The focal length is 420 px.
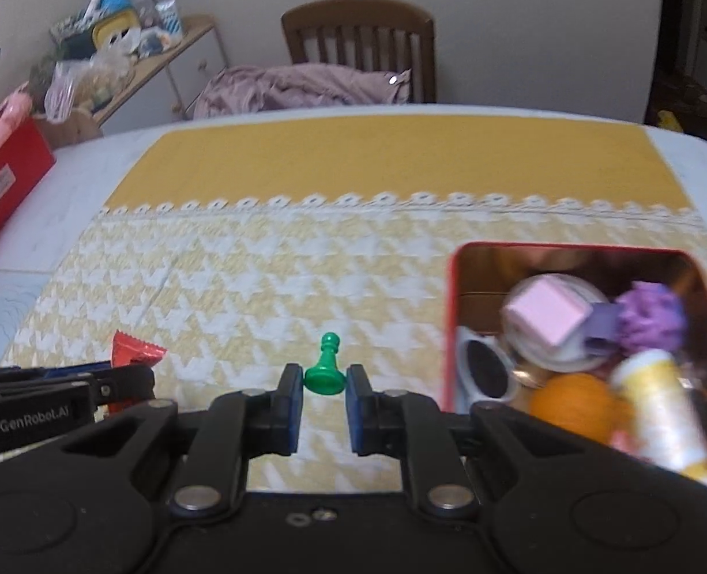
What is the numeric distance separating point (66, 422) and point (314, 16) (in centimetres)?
113.5

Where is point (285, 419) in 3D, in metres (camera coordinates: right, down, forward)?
(-0.015, 0.030, 0.093)

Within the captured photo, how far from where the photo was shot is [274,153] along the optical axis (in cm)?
48.5

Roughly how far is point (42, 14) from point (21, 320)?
89.7 cm

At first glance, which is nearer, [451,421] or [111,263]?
[451,421]

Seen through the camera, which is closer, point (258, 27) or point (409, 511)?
point (409, 511)

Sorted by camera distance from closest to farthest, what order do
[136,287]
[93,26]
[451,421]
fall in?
[451,421]
[136,287]
[93,26]

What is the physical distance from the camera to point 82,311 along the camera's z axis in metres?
0.362

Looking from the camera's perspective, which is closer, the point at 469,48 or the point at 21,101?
the point at 21,101

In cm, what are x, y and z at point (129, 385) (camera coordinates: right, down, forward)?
(-11.0, 5.0, 18.9)

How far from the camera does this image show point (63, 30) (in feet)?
2.474

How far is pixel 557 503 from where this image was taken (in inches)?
2.09

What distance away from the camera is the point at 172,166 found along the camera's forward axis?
1.663ft

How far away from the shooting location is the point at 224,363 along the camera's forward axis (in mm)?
307

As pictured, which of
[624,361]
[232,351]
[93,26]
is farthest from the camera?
[93,26]

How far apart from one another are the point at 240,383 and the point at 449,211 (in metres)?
0.232

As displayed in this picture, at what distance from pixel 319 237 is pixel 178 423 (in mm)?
307

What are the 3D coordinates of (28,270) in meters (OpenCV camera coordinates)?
(-0.409, -0.018, 0.430)

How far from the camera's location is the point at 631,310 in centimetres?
23.3

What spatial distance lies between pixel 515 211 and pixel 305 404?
248 millimetres

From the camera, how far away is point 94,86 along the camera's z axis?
2.159 feet

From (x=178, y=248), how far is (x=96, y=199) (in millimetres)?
219

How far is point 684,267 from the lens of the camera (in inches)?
9.26
